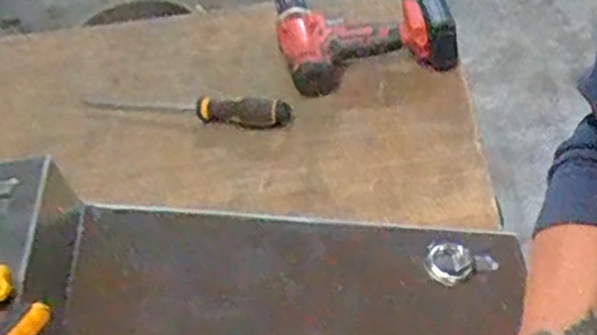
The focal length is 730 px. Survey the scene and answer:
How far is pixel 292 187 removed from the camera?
2.663ft

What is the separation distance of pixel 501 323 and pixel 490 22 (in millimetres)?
1631

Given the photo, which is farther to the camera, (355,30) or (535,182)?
(535,182)

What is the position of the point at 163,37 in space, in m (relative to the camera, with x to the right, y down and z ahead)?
(-0.161, -0.160, 0.983)

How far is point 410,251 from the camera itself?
22.39 inches

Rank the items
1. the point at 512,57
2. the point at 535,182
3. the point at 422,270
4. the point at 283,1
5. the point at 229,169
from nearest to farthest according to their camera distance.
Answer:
the point at 422,270 → the point at 229,169 → the point at 283,1 → the point at 535,182 → the point at 512,57

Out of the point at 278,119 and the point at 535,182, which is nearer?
the point at 278,119

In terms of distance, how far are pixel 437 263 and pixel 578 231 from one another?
222mm

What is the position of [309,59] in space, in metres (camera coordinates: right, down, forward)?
(0.015, -0.124, 0.872)

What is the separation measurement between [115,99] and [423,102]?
363 mm

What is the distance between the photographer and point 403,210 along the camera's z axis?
0.766 meters

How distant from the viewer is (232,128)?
2.866 ft

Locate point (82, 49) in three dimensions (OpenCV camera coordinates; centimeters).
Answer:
(-24.5, -13.6, 95.0)

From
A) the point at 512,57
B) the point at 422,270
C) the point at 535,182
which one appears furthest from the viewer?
the point at 512,57

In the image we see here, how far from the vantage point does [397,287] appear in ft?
1.807

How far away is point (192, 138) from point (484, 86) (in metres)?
1.184

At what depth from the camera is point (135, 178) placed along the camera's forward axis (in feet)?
2.776

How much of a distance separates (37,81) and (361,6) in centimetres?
39.7

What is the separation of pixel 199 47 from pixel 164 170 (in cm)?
20.7

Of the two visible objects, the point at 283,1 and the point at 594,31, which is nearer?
the point at 283,1

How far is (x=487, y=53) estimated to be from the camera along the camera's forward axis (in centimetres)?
194.9

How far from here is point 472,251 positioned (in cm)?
57.0

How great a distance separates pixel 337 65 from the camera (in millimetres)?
885
